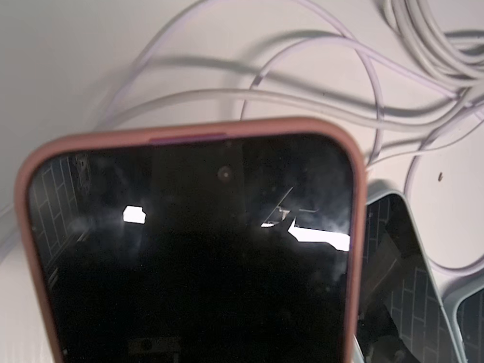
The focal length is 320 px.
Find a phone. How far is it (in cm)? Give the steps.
Pixel: (194, 231)
Edges: (39, 305), (357, 302)
Span in pixels = √((357 - 39)² + (305 - 302)²) = 318 px
True span ≈ 7.3 cm
Distance from the camera = focal length × true span / span in pixels = 320 × 7.3 / 318 = 7.3 cm
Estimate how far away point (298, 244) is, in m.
0.07
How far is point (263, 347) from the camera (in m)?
0.08
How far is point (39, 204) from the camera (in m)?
0.07
